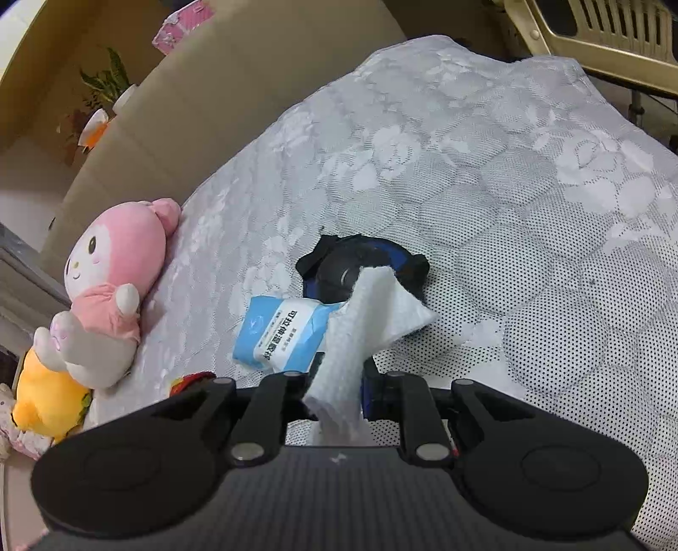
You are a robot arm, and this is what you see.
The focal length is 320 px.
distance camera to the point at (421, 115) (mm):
367
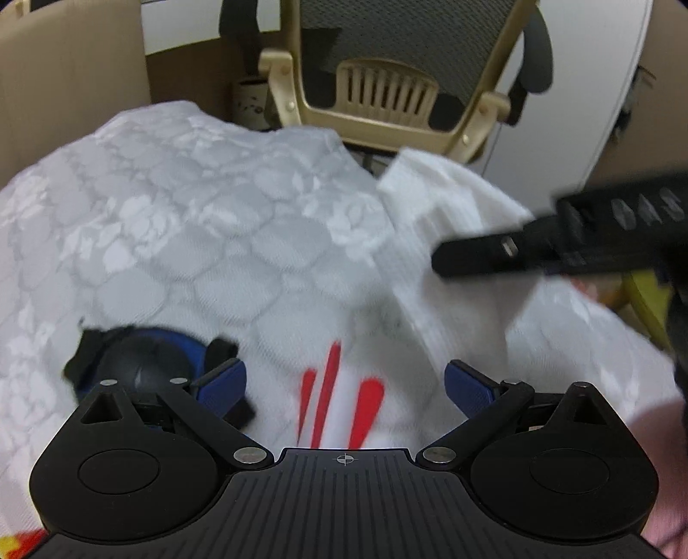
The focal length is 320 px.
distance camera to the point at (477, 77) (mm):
496
